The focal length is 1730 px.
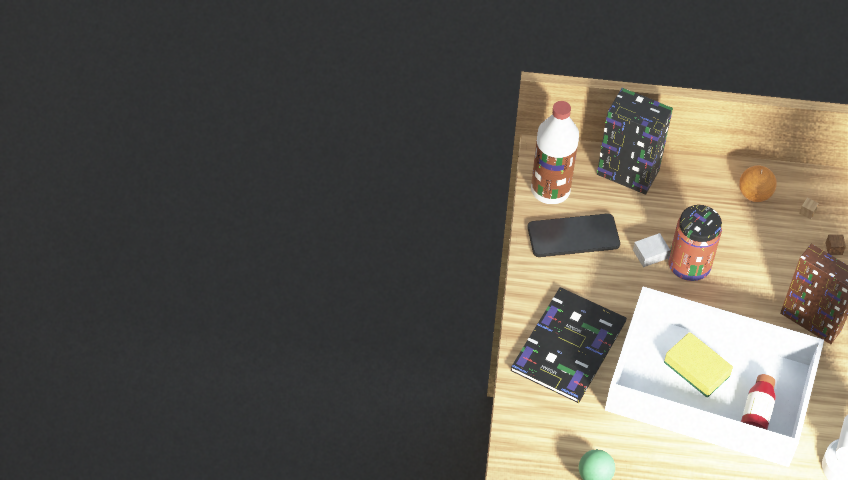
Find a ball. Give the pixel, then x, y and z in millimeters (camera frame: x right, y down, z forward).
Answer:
[596, 465], at (264, 345, 2655)

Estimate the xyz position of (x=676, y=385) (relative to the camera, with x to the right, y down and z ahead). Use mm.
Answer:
(408, 235, 2801)

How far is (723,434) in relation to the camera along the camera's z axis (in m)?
2.713

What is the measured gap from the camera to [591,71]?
173.94 inches

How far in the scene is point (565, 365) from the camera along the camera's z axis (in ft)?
9.212

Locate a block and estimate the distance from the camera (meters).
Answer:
(809,208), 2.990 meters

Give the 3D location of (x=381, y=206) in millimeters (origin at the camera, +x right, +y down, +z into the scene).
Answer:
(-102, -80, 4154)

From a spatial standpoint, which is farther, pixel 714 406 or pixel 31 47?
pixel 31 47

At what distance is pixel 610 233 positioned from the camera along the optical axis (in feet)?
9.732

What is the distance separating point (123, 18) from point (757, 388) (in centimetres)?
231.3

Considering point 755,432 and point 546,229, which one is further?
point 546,229

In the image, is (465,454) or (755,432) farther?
(465,454)

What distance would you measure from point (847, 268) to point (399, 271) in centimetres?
149.1

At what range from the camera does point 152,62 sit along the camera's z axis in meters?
4.399

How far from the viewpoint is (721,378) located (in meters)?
2.777

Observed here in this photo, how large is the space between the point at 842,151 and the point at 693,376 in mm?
546

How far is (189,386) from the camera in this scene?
12.643 feet

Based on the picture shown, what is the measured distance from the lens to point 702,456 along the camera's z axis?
2.730 metres

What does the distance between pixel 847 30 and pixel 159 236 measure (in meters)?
1.861
